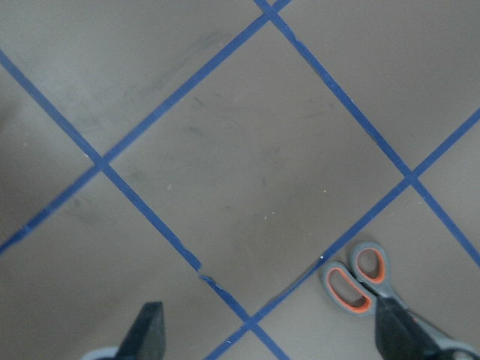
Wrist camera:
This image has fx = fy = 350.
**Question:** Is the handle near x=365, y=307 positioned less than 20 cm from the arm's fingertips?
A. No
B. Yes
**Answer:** A

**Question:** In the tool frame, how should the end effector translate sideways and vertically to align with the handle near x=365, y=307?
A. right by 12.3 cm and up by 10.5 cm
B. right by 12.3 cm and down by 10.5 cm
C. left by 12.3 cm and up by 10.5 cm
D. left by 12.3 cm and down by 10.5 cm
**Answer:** B

